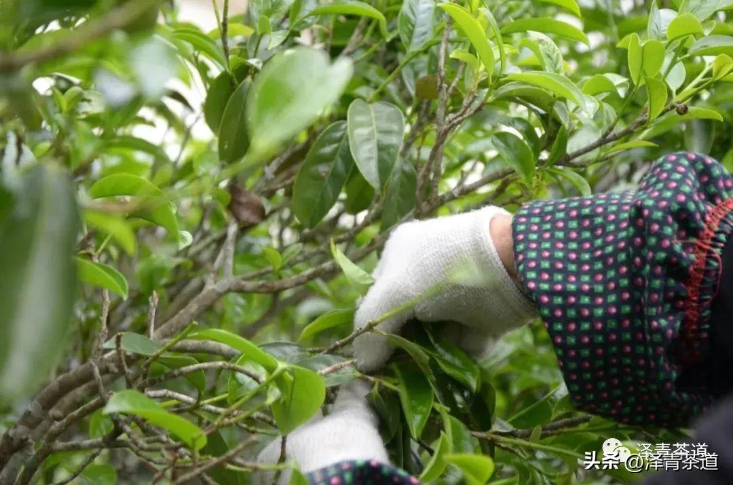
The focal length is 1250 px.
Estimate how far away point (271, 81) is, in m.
0.694
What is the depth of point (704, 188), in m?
0.908
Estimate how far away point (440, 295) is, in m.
0.939
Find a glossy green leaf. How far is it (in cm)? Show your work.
Location: (292, 95)
Edge pixels: (250, 148), (340, 58)
Size in pixels = √((340 − 250)² + (148 − 58)²) = 127 px
Physical size ≈ 7.0 cm
Depth = focal length × physical size / size in pixels = 1250 × 7.0 / 127 = 68.9 cm
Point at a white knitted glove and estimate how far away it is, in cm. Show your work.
Location: (442, 285)
Edge pixels: (354, 319), (502, 264)
Size in pixels = √((502 − 354)² + (319 − 264)²) = 158 px
Physical size ≈ 12.1 cm
Depth = focal length × physical size / size in pixels = 1250 × 12.1 / 158 = 95.7 cm
